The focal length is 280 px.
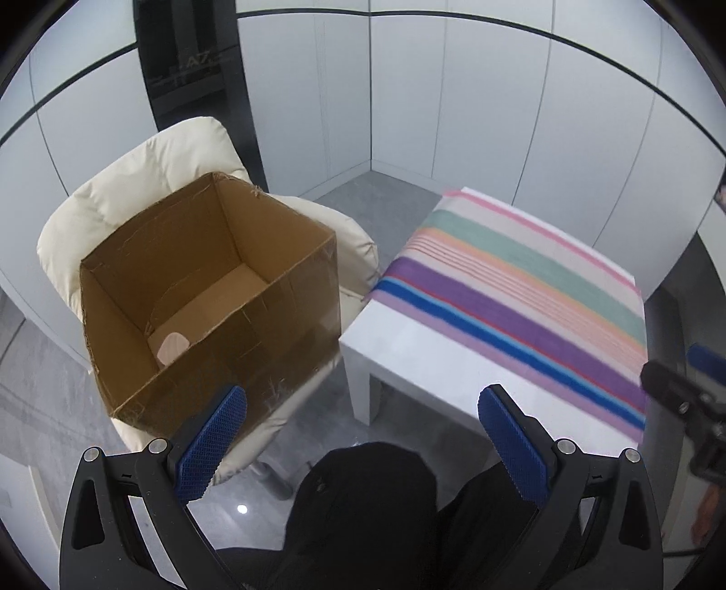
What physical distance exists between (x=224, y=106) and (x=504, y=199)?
1316 mm

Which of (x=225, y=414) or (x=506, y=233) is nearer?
(x=225, y=414)

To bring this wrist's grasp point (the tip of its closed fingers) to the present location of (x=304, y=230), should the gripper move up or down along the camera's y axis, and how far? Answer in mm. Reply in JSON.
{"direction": "up", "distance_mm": 120}

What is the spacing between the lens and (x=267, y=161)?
104.8 centimetres

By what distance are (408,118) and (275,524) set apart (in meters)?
1.787

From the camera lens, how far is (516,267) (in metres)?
0.473

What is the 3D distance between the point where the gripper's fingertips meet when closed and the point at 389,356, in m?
0.249

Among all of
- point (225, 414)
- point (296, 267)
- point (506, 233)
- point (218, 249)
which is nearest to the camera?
point (225, 414)

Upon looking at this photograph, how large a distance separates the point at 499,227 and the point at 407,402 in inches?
21.30

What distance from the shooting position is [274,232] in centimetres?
35.5

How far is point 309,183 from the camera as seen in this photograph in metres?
1.324

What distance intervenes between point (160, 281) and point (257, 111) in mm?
860

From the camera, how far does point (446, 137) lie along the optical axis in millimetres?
1165

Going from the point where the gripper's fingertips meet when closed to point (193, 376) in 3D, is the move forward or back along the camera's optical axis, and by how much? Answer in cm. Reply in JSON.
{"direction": "forward", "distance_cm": 7.1}

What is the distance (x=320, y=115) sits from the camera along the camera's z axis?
1.098m

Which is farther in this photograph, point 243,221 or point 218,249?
point 218,249

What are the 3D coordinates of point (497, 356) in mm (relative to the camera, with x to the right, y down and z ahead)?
(198, 73, 366)

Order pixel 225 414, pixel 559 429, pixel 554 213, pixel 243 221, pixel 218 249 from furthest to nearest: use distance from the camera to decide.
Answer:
pixel 554 213 > pixel 218 249 > pixel 243 221 > pixel 559 429 > pixel 225 414

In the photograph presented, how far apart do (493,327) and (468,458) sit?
1.621ft

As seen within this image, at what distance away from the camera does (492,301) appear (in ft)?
1.395

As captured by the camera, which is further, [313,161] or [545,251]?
[313,161]

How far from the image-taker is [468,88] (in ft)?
2.947

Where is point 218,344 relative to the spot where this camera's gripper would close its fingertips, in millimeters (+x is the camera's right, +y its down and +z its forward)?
(-118, -3, 79)

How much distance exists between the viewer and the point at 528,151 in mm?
934

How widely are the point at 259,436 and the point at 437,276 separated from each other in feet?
1.260

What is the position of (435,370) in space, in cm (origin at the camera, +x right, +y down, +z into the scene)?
(10.1, 8.6, 35.9)

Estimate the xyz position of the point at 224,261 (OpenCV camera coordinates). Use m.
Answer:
(-0.272, -0.091, 0.503)
